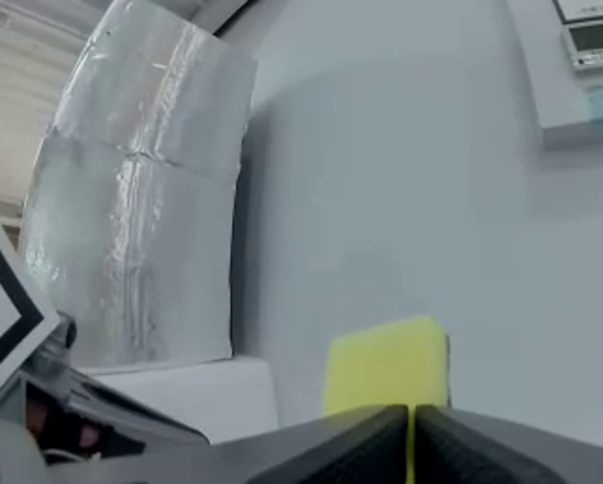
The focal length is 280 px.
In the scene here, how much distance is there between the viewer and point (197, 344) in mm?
515

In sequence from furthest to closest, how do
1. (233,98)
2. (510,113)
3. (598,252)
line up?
(233,98) > (510,113) > (598,252)

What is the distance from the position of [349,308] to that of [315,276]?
0.096 metres

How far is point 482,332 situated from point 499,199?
185mm

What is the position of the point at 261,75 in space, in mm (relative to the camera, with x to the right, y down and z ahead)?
(-154, -524, 891)

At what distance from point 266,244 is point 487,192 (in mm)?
460

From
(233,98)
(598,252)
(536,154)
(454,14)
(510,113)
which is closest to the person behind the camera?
(598,252)

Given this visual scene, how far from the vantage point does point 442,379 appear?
0.103 m

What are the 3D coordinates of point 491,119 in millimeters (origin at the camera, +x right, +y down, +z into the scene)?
(267, -195, 341)

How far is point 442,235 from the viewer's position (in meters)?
0.364

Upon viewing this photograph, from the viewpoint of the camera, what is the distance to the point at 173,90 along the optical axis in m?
0.551

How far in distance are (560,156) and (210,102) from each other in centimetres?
65.2

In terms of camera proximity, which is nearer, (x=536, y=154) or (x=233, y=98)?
(x=536, y=154)

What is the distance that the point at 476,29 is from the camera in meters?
0.384

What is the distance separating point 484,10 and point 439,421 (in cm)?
64.8

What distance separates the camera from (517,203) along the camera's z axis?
0.294 metres

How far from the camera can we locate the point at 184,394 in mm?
424

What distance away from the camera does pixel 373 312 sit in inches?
16.54

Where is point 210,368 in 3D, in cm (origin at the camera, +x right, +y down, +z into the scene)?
(-16.5, 21.0, 48.2)

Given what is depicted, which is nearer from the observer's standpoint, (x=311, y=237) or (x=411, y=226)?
(x=411, y=226)

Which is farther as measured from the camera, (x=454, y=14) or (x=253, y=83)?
(x=253, y=83)

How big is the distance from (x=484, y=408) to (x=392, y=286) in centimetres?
21.9

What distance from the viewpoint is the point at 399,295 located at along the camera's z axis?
1.290 ft
